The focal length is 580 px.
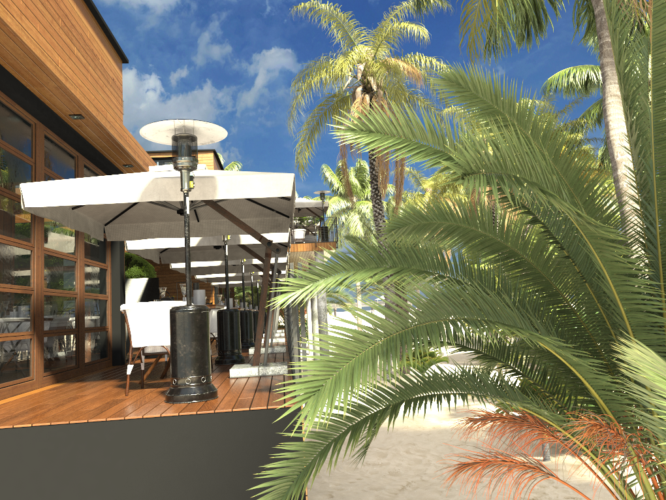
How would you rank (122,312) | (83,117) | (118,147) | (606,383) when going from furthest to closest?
(118,147), (83,117), (122,312), (606,383)

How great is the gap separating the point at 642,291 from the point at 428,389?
131 centimetres

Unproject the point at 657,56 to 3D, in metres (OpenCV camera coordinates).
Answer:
(1.66, -0.99, 2.95)

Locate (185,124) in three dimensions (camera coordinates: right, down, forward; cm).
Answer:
(-119, -101, 463)

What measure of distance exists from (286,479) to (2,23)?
4.00 m

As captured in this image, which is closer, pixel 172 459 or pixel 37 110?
pixel 172 459

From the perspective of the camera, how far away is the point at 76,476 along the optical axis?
3797mm

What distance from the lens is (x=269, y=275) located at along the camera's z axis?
1302cm

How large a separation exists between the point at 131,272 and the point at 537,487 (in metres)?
11.9

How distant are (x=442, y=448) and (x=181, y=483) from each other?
7148mm

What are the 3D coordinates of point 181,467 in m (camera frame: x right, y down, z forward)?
(-1.00, 1.44, 3.86)

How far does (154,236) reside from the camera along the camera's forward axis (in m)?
7.43

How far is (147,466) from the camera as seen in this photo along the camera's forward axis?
12.6 feet

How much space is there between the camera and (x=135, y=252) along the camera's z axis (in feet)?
29.4

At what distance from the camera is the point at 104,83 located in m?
8.31

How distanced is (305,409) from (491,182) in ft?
4.09

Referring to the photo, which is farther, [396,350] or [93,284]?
[93,284]

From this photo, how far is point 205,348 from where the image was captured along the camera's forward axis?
4.48 m

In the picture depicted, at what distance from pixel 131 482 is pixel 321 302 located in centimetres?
1911

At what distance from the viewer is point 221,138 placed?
495 cm

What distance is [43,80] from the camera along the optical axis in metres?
5.55

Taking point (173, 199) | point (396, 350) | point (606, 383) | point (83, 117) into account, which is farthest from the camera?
point (83, 117)

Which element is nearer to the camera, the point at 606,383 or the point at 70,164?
the point at 606,383
